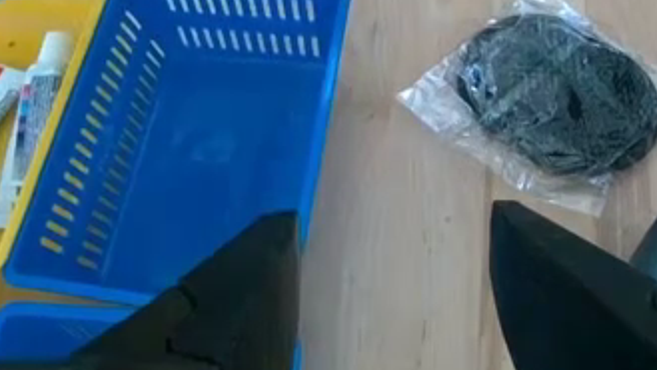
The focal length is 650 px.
Measured against the claw, the blue tray near (190,133) lies left.
The approach-axis offset between the TCP and the blue tray near (190,133) is 199 mm.
